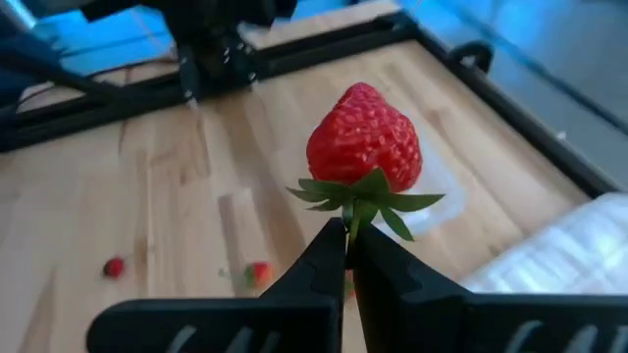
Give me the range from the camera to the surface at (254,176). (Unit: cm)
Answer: 42.5 cm
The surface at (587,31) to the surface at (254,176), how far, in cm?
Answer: 276.1 cm
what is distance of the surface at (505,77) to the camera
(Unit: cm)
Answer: 190.8 cm
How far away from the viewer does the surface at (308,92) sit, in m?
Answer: 0.527 m
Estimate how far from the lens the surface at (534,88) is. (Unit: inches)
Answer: 72.0 in
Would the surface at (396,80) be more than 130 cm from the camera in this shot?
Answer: no
